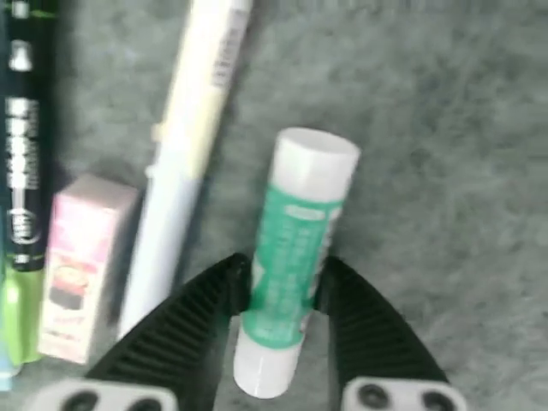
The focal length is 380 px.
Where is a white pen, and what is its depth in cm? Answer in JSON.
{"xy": [201, 110], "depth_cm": 9.0}
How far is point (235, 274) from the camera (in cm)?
10.7
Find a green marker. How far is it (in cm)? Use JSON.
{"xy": [26, 153], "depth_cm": 10.1}
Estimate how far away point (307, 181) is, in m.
0.091
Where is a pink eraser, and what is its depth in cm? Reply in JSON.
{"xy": [80, 257], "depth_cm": 10.6}
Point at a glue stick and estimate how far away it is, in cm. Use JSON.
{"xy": [300, 223], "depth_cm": 9.6}
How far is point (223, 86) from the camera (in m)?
0.091
